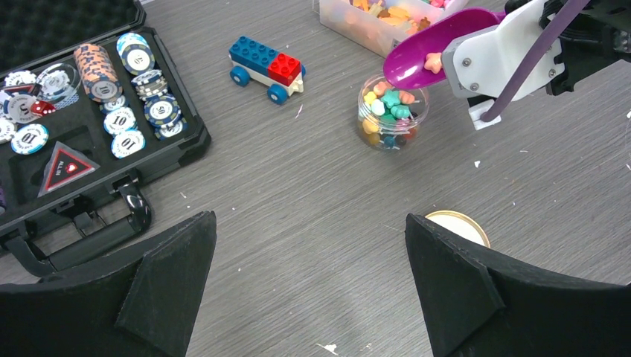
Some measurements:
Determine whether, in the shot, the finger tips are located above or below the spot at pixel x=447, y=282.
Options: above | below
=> above
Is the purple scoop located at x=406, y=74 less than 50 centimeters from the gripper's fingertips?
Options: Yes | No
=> Yes
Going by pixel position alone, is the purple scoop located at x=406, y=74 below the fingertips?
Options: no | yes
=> no
